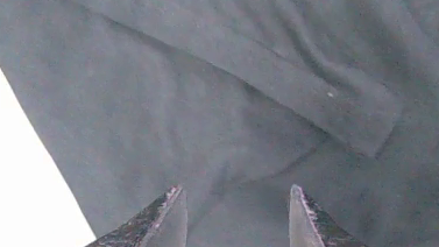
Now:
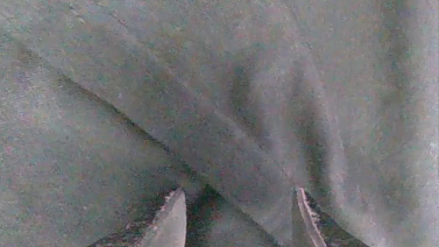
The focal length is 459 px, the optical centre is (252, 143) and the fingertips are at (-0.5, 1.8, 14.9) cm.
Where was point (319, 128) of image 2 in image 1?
[284, 8]
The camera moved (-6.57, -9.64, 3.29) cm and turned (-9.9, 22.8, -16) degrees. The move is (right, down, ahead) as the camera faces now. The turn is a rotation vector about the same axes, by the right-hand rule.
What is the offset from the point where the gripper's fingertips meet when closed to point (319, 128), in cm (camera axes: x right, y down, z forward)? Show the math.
Same point in image 1: (284, 8)
Lens distortion: small
With the camera's turn undone = (284, 8) rotated by (9.9, -22.8, 16) degrees = (147, -102)
Disparity in y = -102 - 128 = -230 px
Pixels from centre = -102 - 143 = -245 px
Depth = (focal length * move down - pixels from centre * move ahead) / disparity = (459 * (-9.64) - (-245) * 3.29) / (-230) = (-4424.76 - (-806.05)) / (-230) = -3618.71 / (-230) = 15.7 cm
Right of the camera = (x - centre x) * depth / focal length = (319 - 252) * 15.7 / 459 = 2.3 cm
Down from the camera = (y - centre y) * depth / focal length = (128 - 143) * 15.7 / 459 = -0.5 cm
Offset = (right, down, depth) - fingertips = (2.3, -0.5, 15.7) - (-0.5, 1.8, 14.9) = (2.8, -2.3, 0.8) cm
Would closing now pinch that exact spot? no
